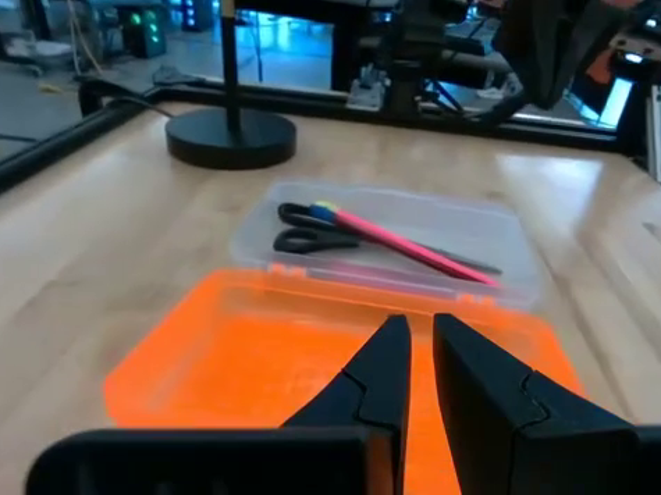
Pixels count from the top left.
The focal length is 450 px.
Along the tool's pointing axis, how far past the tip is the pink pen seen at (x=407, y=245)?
Around 257 millimetres forward.

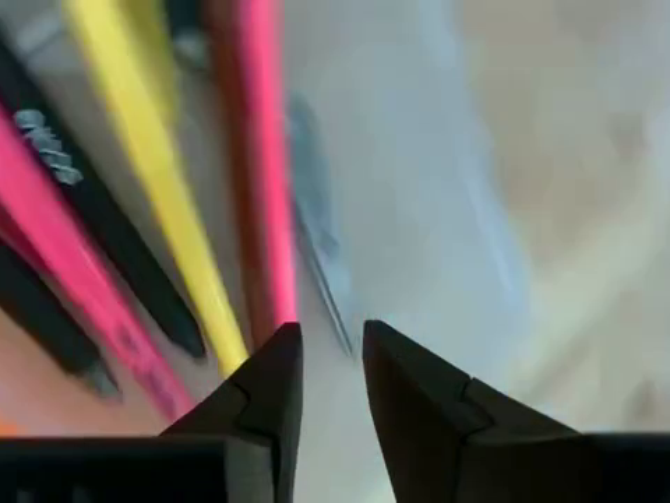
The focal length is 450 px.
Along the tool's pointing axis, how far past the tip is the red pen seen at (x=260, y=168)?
Around 23 millimetres forward.

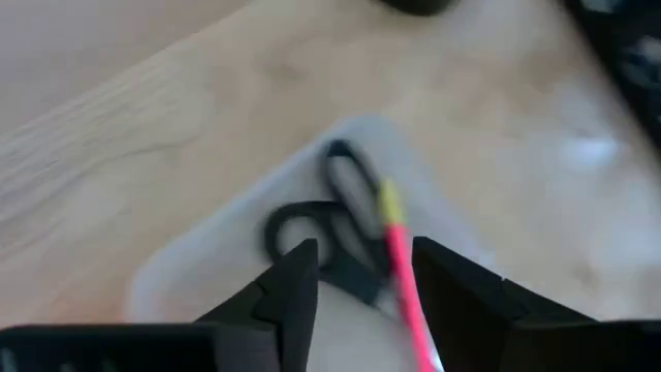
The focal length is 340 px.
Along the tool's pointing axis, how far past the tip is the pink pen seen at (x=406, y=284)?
Around 55 millimetres forward.

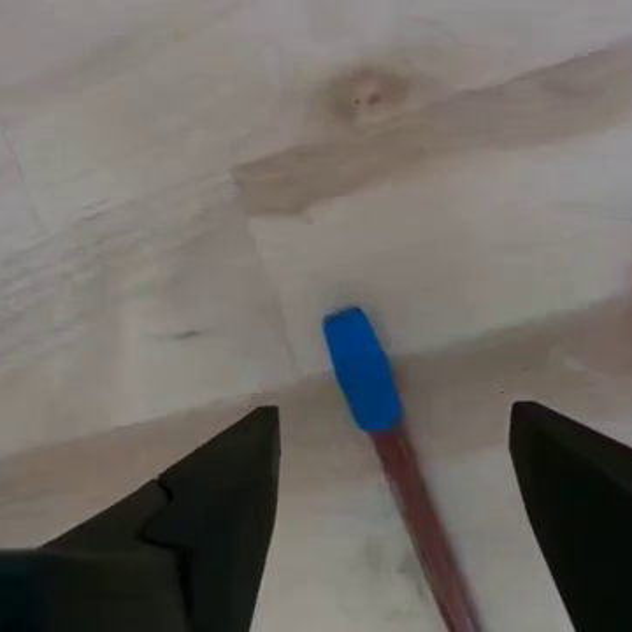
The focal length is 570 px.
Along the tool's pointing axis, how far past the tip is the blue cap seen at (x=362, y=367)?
Around 28 millimetres forward.

